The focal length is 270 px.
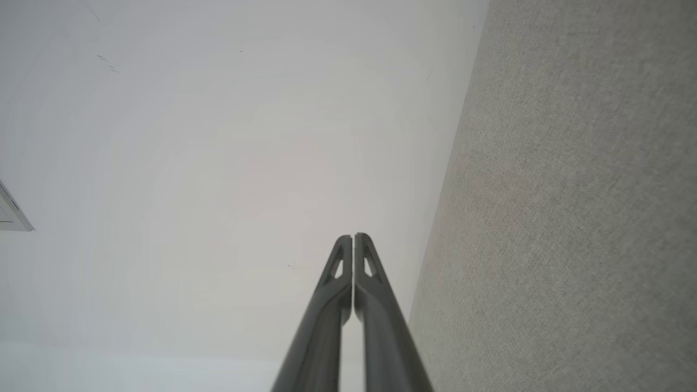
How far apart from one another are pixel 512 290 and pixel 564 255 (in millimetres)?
64

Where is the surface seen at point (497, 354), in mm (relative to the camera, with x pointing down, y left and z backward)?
(142, -133, -233)

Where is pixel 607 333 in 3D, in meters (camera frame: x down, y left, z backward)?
(0.076, -0.141, -0.139)

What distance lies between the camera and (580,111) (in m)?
0.161

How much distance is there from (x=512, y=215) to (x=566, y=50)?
124 millimetres

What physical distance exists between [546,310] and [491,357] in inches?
3.62

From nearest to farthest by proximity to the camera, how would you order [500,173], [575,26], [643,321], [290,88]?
[643,321] → [575,26] → [500,173] → [290,88]

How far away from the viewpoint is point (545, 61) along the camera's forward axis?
194mm

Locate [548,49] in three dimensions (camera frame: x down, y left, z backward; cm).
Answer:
(-10.6, -14.7, -19.2)

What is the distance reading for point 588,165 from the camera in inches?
6.07

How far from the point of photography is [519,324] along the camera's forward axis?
0.208m

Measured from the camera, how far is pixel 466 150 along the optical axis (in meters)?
0.326

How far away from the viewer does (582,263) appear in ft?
0.510

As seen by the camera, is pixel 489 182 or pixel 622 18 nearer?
pixel 622 18

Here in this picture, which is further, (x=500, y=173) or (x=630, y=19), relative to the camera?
(x=500, y=173)

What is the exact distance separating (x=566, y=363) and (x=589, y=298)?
0.161ft

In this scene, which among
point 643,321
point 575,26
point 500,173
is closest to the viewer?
point 643,321

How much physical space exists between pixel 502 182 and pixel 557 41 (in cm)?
11.3

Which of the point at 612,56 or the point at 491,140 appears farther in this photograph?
the point at 491,140

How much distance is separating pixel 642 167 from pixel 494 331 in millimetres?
181

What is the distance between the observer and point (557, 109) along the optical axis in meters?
0.181

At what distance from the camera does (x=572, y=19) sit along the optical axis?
0.560 feet

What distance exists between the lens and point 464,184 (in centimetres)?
32.7
